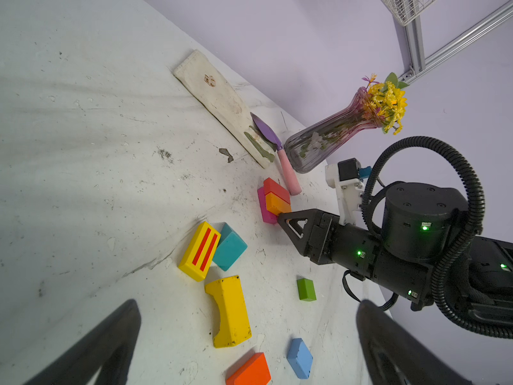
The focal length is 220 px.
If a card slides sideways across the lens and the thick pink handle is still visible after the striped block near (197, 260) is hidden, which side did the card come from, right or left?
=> left
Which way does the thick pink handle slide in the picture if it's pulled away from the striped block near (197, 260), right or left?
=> right
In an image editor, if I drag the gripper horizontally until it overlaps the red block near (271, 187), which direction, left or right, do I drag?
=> right
